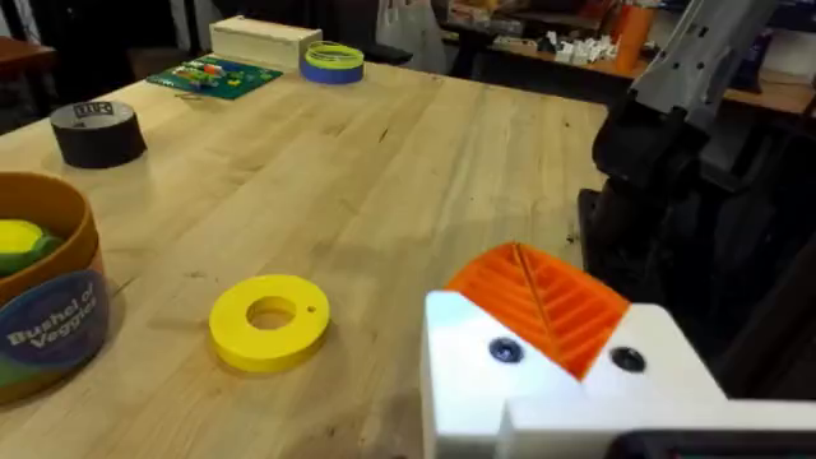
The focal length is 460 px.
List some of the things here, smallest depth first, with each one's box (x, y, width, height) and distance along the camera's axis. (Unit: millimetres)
1. yellow ring: [209, 275, 121, 97]; 326 mm
2. black tape roll: [50, 102, 97, 66]; 513 mm
3. green circuit board: [147, 56, 135, 43]; 793 mm
4. blue tape roll: [300, 59, 63, 25]; 836 mm
5. yellow ring: [305, 41, 60, 29]; 870 mm
6. white plastic bag: [376, 0, 70, 74]; 1503 mm

